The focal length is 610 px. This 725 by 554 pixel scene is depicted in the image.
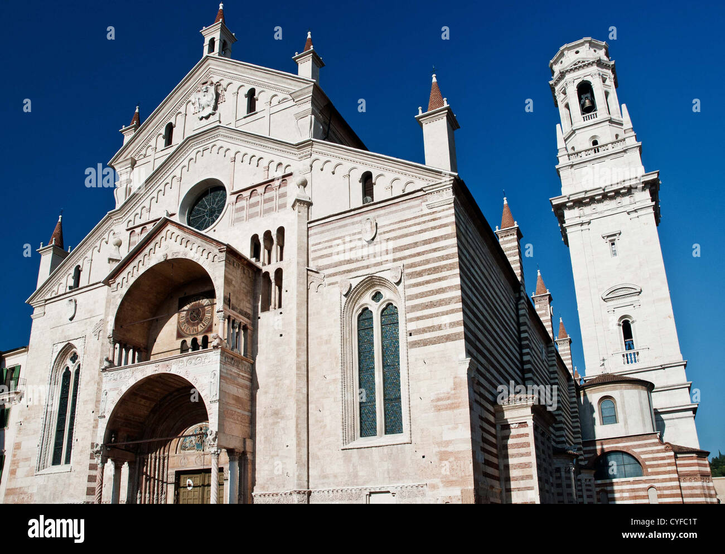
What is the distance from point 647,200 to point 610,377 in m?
14.6

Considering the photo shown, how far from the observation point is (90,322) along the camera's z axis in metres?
24.0

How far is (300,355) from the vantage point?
19156 millimetres

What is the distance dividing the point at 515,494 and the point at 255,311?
10.1 meters

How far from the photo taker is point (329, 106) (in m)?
24.0

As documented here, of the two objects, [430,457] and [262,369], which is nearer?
[430,457]

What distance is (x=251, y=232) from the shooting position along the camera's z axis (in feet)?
71.8

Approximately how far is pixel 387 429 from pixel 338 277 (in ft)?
16.9

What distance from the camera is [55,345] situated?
80.6ft

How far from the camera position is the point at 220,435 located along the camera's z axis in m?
17.5

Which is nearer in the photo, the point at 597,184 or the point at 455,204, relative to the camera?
the point at 455,204

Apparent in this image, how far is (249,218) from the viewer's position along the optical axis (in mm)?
22188

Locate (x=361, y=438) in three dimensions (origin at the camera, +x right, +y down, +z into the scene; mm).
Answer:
(-25, 4798, 18031)

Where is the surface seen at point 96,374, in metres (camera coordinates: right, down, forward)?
(-9.96, 3.67, 22.75)

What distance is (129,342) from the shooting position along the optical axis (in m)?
21.8

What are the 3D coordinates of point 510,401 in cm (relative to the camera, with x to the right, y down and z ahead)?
(471, 394, 1928)

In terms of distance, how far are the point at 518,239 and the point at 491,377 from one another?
1562 cm

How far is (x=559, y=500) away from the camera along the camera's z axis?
24969 millimetres

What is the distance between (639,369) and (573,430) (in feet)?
26.1

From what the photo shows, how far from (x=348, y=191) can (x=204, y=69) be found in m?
10.4
